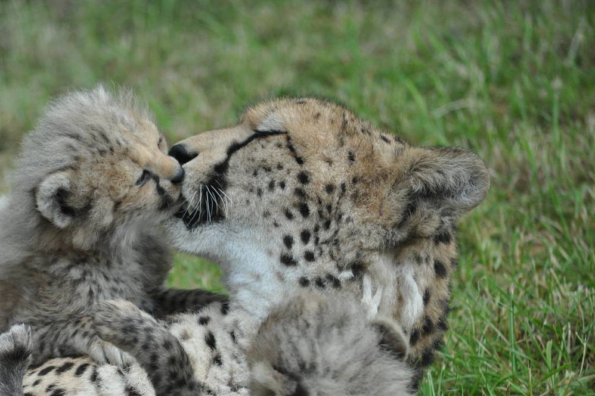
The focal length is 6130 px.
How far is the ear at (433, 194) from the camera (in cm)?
483.0
